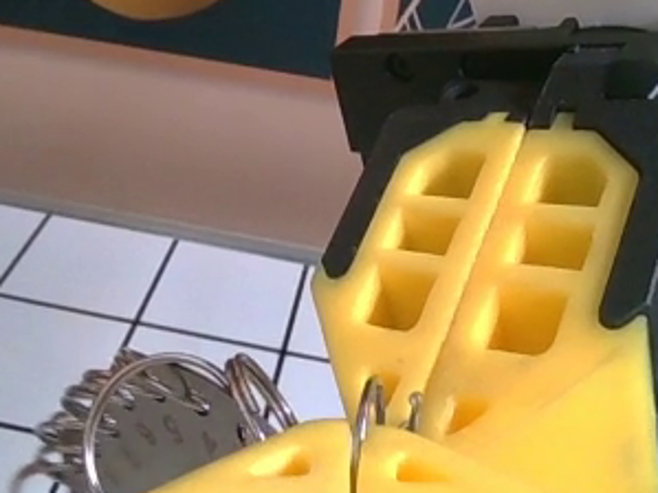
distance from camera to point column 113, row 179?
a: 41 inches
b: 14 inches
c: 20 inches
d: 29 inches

d

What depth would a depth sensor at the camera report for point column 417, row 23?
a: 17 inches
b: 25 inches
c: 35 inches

b

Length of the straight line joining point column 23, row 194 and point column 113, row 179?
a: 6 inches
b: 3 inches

b

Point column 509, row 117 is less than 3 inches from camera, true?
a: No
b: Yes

a

